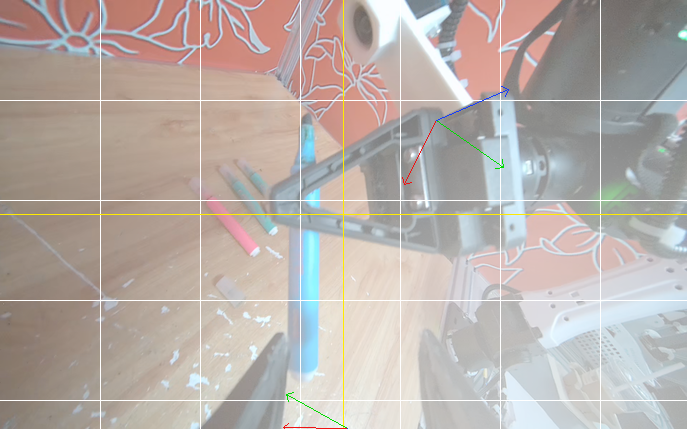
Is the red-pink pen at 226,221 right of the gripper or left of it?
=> left
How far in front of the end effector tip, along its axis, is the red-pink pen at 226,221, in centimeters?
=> 23
